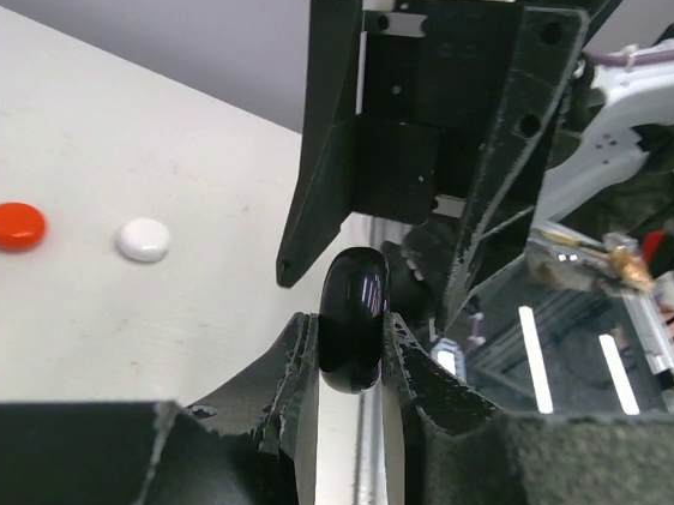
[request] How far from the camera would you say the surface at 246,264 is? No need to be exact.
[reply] About 52 centimeters.
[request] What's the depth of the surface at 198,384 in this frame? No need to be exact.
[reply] About 41 centimeters.
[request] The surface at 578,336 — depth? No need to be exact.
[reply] About 70 centimeters.
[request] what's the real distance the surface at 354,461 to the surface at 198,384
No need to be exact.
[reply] About 16 centimeters.
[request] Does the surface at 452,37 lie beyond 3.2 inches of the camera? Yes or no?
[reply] Yes.
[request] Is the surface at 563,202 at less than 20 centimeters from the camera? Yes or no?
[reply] No.
